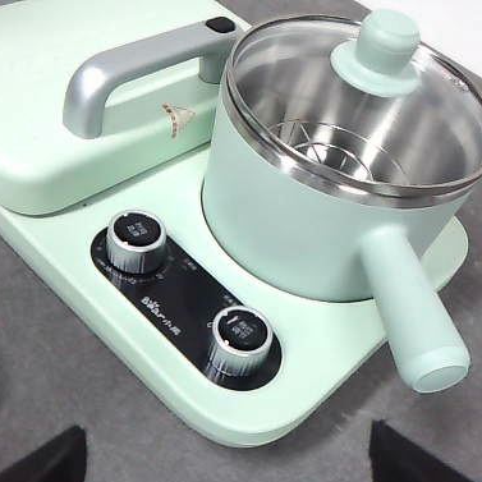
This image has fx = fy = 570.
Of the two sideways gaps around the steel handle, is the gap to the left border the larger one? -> no
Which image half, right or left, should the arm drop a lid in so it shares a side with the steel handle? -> left
